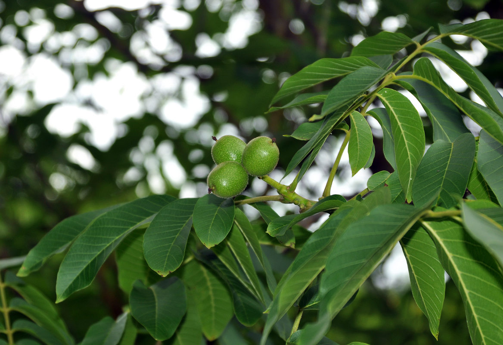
[request] what length is the cluster of three walnuts near (x=240, y=163)
Answer in cm. Round it. Don't use digits.
[reply] Eight centimetres.
[request] Is the green walnut fruit near (x=227, y=180)'s width bigger than 8.5 centimetres? True or false?
[reply] False.
[request] How far from the camera would you say the green leaflet near (x=103, y=243) is? Answer in cm. Round it. Don't use digits.
[reply] Sixty centimetres.
